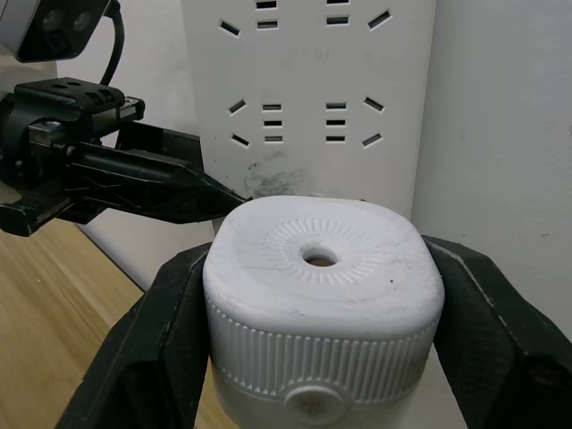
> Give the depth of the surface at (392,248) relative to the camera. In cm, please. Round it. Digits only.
9
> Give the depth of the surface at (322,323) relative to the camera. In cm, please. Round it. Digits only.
7
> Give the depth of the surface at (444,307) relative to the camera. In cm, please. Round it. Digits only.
8
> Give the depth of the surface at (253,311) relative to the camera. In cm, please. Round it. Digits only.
7
